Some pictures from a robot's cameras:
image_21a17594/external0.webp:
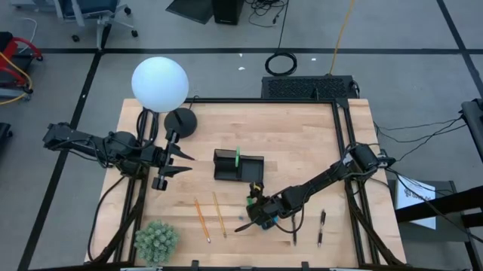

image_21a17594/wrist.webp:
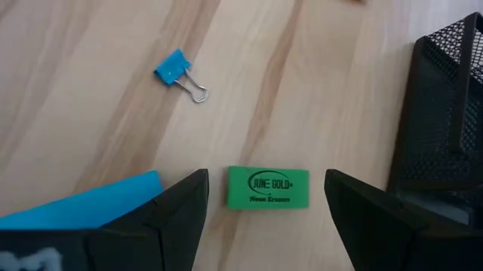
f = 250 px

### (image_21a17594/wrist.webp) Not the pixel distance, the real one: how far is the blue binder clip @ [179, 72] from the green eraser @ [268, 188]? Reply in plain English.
roughly 6.8 cm

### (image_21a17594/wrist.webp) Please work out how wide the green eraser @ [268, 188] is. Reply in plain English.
roughly 1.9 cm

